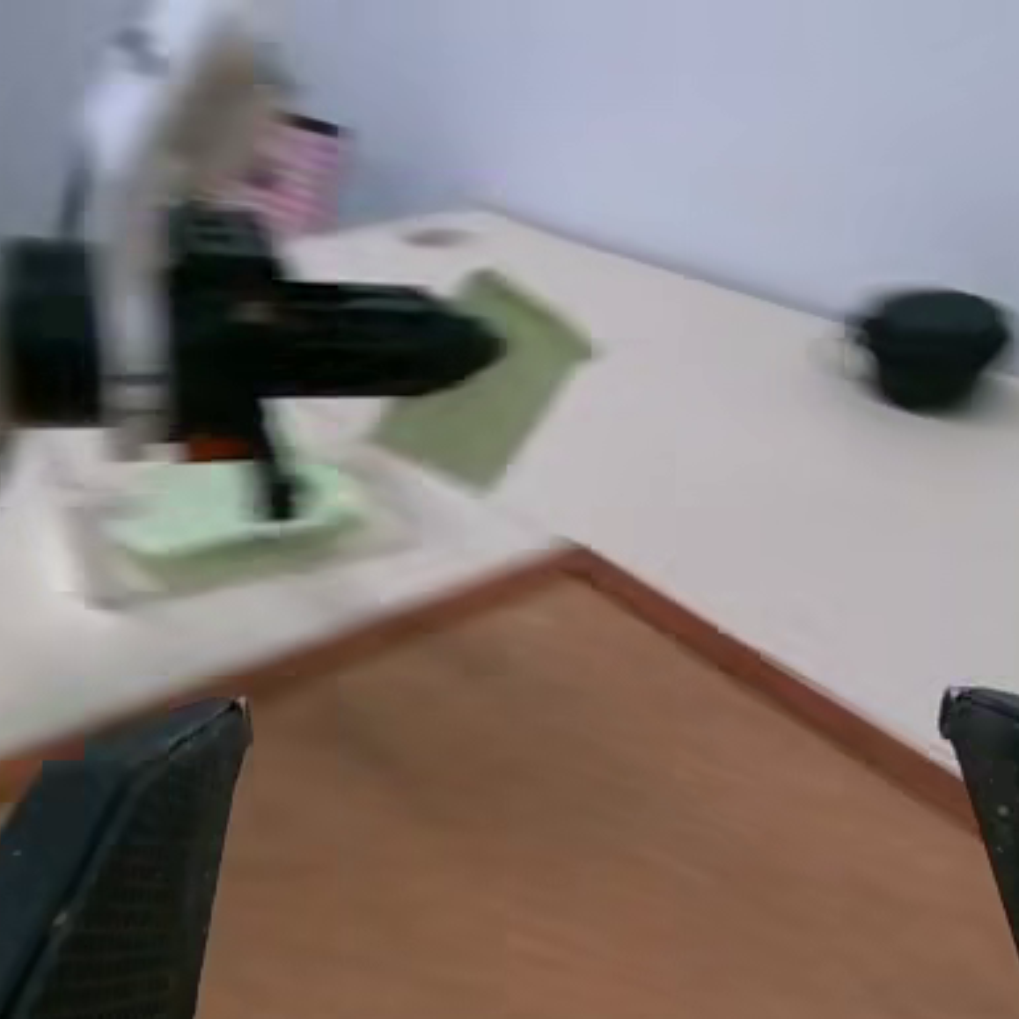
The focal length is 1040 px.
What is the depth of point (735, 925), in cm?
27.6
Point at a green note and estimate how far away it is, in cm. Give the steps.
Position in the image: (487, 386)
Endpoints: (436, 468), (539, 299)
Span in the image = √((539 − 436)² + (468 − 299)²) = 198 px
Physical span ≈ 6.4 cm
Depth = focal length × physical span ÷ span in the image = 1040 × 6.4 ÷ 198 = 33.6 cm
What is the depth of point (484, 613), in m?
0.395
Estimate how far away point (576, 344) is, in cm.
33.8
